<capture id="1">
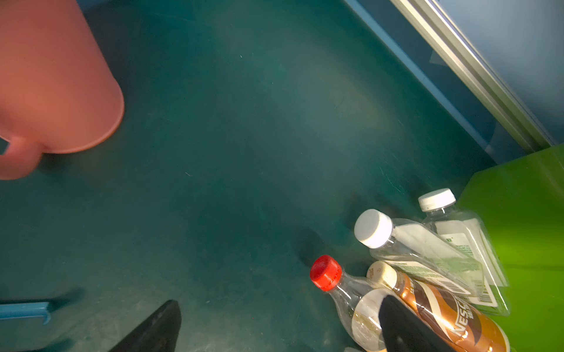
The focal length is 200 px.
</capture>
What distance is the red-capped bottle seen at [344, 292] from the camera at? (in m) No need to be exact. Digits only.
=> 0.19
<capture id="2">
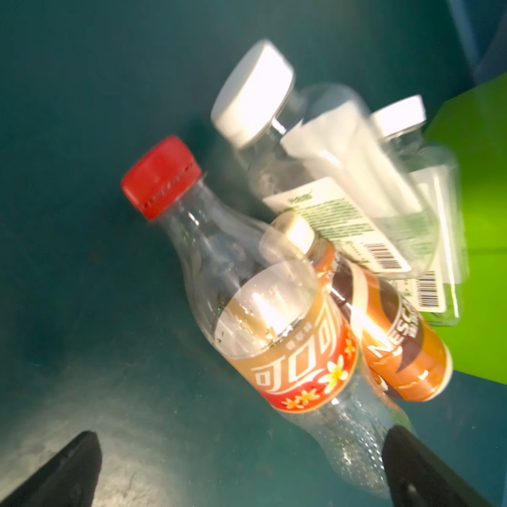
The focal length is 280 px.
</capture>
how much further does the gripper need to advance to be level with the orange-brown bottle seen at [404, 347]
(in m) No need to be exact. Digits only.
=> 0.07
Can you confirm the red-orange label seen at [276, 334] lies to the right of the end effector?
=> yes
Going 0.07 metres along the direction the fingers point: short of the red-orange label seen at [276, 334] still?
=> no
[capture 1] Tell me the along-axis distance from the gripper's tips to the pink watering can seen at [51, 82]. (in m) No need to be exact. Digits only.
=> 0.07
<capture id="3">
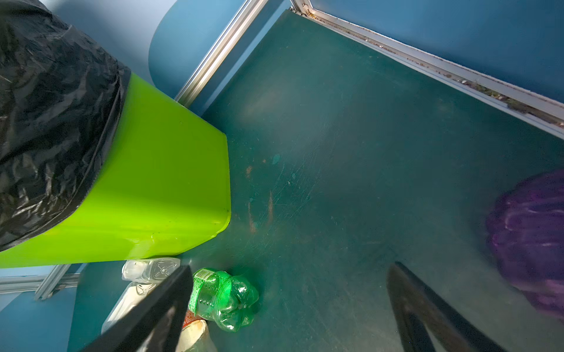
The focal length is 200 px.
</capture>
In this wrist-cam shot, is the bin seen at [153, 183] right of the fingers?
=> no
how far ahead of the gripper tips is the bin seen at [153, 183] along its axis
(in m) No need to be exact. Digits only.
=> 0.18
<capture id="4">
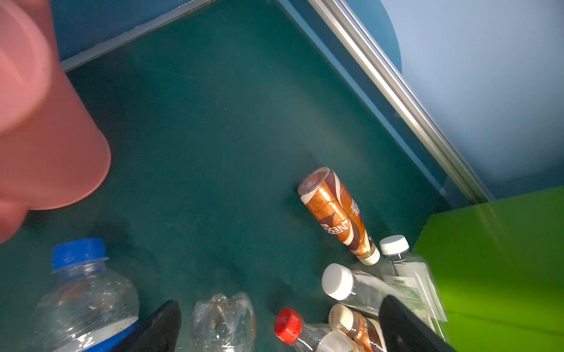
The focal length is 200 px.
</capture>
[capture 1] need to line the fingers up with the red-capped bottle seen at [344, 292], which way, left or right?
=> right
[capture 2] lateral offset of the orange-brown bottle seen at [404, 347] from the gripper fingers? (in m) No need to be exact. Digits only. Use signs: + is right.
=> 0.10
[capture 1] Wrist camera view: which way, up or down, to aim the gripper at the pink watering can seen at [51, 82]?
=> up
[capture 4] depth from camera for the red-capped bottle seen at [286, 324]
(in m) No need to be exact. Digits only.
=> 0.21
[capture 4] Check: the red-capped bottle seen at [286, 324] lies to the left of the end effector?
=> no
